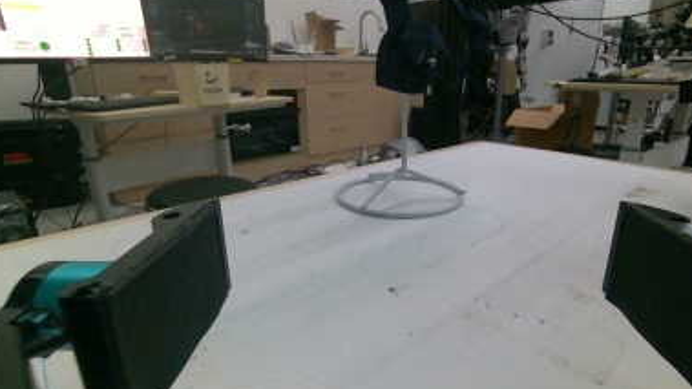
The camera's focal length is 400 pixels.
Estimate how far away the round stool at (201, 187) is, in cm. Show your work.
Real size ≈ 28.9 cm
Opposite edges: (145, 200), (244, 178)
Apparent size = √((244 - 145)² + (200 - 178)²) = 101 px
Depth = focal length · real size / apparent size = 400 · 28.9 / 101 = 114.5 cm
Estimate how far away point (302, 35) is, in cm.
291.8
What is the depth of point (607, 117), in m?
3.52
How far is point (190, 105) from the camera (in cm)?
141.4
